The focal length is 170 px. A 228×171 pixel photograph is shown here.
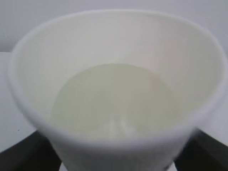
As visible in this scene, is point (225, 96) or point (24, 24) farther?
point (24, 24)

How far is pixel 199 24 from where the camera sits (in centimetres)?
29.8

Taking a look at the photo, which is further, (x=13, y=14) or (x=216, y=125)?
(x=13, y=14)

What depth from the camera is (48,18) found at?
28.4cm

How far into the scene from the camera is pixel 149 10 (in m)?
0.28

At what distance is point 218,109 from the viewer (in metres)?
0.21

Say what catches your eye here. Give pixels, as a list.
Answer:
- cup [114,100]

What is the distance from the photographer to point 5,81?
22.6cm

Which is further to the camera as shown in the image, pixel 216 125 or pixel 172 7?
pixel 172 7

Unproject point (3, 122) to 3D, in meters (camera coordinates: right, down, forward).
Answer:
(-0.110, 0.043, 0.178)

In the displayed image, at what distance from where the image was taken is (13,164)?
0.06 meters

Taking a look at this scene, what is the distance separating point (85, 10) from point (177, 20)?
0.489 feet

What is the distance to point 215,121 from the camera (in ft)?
0.64

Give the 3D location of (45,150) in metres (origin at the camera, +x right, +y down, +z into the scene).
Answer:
(-0.029, 0.030, 0.075)

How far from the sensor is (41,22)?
0.29m

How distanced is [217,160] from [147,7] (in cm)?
25.7

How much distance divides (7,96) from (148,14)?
0.23 meters

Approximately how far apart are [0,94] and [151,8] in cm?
24.2
